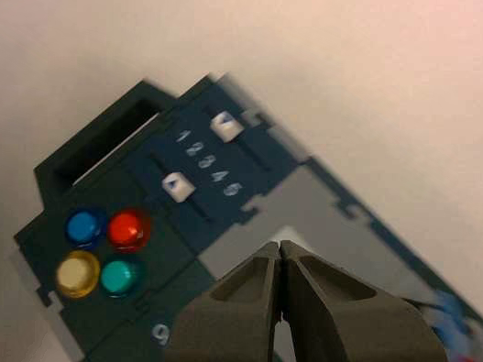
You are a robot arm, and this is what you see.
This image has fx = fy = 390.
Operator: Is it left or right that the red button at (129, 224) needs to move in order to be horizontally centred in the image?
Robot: Right
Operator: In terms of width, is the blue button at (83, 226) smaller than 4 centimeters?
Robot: Yes
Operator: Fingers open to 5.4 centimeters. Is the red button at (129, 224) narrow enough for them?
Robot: Yes
